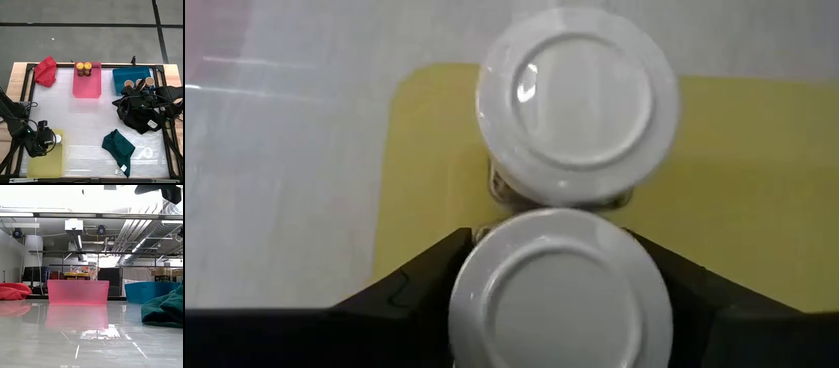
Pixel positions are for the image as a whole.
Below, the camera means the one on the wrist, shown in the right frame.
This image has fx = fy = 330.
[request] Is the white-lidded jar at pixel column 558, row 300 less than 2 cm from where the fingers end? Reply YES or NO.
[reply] NO
